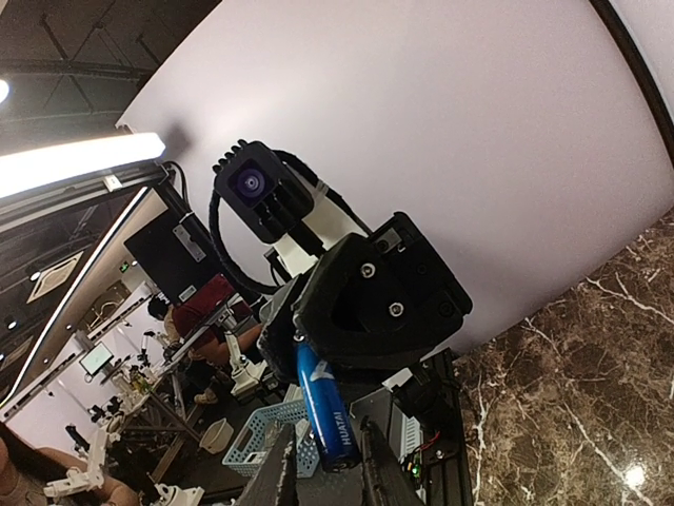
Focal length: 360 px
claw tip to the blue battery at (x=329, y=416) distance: 0.6 in
